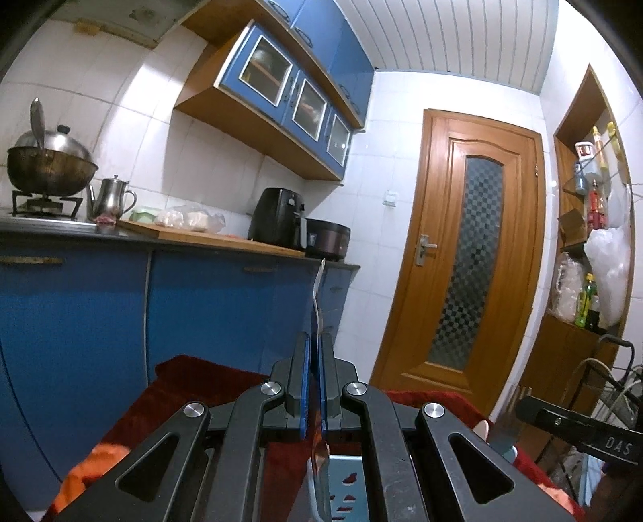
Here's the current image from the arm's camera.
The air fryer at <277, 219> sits 109.8cm from the camera.
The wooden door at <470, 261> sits 121.3cm from the camera.
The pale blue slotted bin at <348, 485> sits 12.9cm from the camera.
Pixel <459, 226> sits 123.8cm from the camera.
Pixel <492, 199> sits 113.8cm from the camera.
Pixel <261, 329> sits 85.2cm from the camera.
